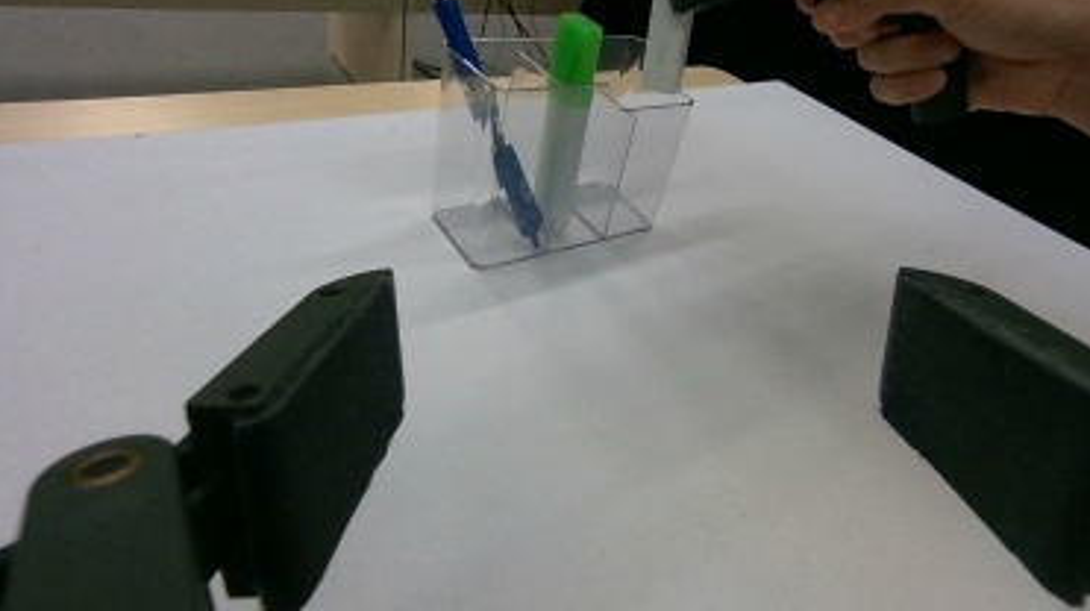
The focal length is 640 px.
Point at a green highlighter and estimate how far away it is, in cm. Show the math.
Location: (577, 33)
Edges: (546, 230), (582, 15)
Apparent span = √((582 - 546)² + (230 - 15)²) = 218 px
True span ≈ 11.0 cm
Depth = focal length · true span / apparent span = 640 · 11.0 / 218 = 32.3 cm
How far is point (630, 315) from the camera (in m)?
0.332
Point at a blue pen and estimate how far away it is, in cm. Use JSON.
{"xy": [512, 180], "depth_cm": 31.1}
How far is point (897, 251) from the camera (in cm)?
44.9
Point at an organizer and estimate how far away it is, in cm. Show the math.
Location: (633, 121)
Edges: (434, 154), (678, 148)
Apparent span = √((678 - 434)² + (154 - 148)²) = 244 px
True span ≈ 13.5 cm
Depth = focal length · true span / apparent span = 640 · 13.5 / 244 = 35.4 cm
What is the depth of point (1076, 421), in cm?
6.7
